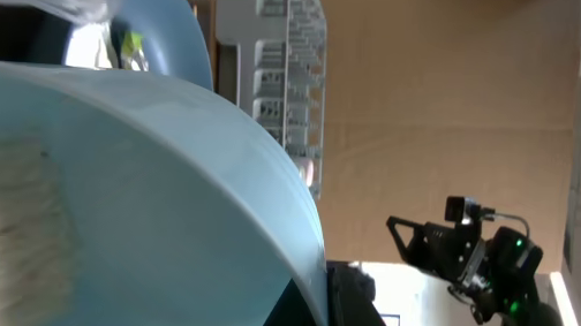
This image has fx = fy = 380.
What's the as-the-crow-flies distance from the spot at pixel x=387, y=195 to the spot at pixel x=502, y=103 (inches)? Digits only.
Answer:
15.6
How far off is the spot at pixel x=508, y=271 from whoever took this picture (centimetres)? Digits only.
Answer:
53.4
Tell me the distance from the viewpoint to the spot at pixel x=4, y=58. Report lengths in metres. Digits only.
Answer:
0.223
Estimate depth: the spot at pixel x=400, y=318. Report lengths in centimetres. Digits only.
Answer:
296.5
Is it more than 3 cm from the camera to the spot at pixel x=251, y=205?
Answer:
yes
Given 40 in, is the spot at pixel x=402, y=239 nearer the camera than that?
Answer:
yes
